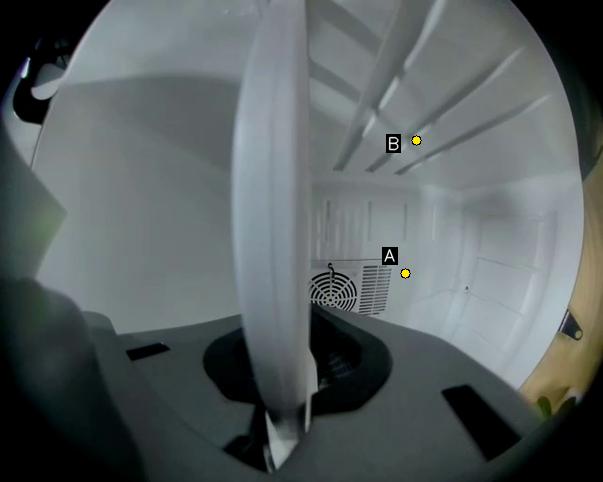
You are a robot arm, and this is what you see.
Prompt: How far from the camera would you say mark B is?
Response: It's about 78 millimetres away.

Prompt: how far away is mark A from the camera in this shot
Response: It's roughly 199 millimetres from the lens.

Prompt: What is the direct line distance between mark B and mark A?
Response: They're about 195 millimetres apart.

